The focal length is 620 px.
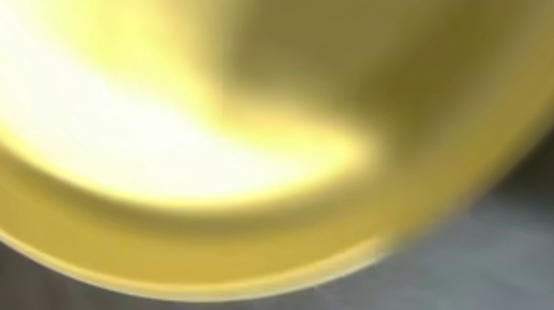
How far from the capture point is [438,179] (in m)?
0.128

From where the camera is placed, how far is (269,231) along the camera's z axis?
13.9 centimetres

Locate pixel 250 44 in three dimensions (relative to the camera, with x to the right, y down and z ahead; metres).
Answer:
(-0.006, -0.025, 0.141)

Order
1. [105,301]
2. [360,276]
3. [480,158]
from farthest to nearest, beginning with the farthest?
1. [105,301]
2. [360,276]
3. [480,158]

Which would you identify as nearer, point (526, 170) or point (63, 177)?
point (526, 170)

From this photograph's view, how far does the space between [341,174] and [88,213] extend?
0.064 meters

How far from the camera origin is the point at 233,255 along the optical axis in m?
0.138

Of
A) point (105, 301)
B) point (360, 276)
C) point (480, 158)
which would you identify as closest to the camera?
point (480, 158)

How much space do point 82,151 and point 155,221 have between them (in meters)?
0.029

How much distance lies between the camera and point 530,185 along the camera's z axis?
0.434 feet

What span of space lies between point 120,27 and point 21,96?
0.115 ft

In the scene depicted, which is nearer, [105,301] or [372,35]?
[372,35]

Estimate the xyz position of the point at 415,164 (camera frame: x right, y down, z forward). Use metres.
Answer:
(0.028, 0.002, 0.130)

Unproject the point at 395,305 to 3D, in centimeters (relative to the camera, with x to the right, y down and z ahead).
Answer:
(2.7, 3.5, 14.5)

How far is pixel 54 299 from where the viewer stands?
0.174 meters

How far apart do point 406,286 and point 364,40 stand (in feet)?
0.184

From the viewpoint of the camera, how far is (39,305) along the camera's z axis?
0.577 feet

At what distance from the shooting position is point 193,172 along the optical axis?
0.492ft

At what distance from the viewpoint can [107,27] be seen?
0.493ft

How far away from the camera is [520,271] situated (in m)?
0.136

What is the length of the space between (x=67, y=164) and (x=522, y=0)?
111 millimetres

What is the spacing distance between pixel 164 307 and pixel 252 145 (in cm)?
5.3

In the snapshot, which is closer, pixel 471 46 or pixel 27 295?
pixel 471 46
